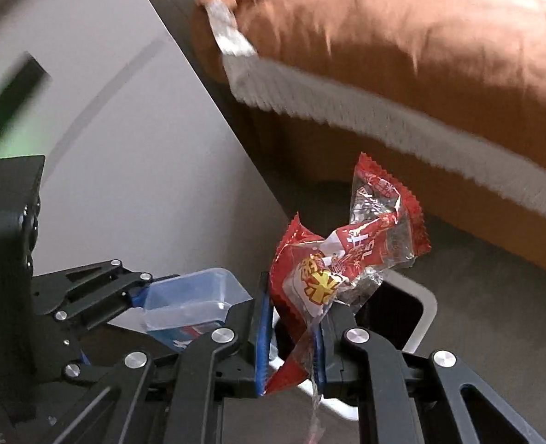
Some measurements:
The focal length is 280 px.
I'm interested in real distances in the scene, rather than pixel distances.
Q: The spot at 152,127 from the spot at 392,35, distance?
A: 32.2 centimeters
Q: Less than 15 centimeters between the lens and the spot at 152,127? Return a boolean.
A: false
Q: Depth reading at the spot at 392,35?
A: 28.6 centimeters
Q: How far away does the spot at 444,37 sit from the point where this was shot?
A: 25.7 centimeters
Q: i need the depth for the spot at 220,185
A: 41.8 centimeters
